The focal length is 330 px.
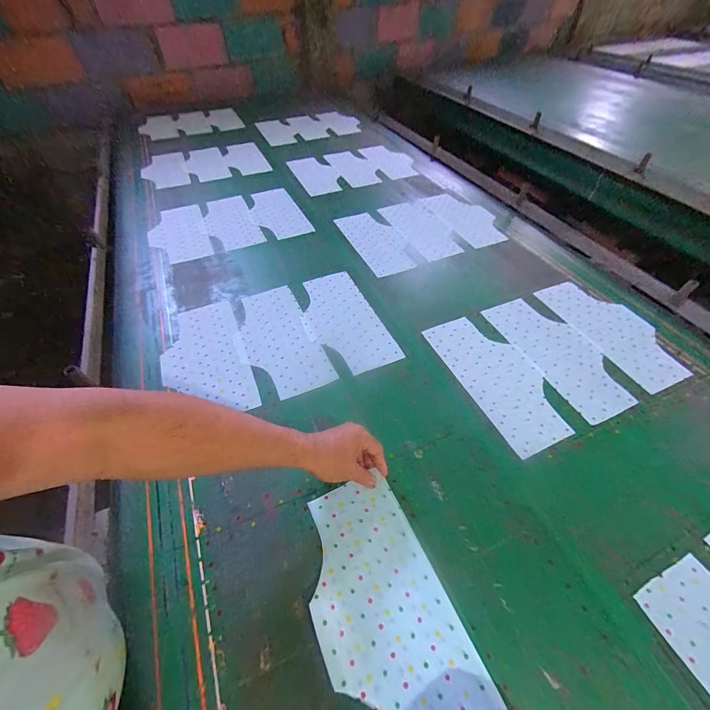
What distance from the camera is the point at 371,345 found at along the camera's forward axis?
734 mm

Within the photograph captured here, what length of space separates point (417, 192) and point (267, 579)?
1.294 metres

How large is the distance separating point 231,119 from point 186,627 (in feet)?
8.074

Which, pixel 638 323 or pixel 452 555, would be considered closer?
pixel 452 555

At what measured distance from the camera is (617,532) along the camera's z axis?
0.494 m

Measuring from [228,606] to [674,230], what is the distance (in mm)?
1871

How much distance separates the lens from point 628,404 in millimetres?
636

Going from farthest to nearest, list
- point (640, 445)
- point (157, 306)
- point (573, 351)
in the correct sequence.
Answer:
point (157, 306)
point (573, 351)
point (640, 445)

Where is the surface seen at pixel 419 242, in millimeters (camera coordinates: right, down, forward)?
(192, -337, 999)

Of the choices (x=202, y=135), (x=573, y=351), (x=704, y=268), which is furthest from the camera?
(x=202, y=135)

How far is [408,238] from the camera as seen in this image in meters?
1.022

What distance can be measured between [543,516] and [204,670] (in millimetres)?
496

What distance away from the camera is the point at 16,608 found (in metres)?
0.265

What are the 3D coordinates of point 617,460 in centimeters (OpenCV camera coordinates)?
(44.3, 17.8, 56.4)

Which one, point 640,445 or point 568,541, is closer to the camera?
point 568,541

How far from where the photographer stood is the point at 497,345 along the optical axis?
734mm

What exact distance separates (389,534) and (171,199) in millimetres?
1407

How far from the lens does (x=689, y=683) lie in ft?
1.306

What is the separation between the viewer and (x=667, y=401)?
64.1 cm

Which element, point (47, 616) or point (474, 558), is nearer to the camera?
point (47, 616)

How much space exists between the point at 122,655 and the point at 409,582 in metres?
0.338

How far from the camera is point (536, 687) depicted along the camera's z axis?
391 millimetres

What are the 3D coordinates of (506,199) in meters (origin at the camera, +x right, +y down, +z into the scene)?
(0.614, -0.632, 1.359)
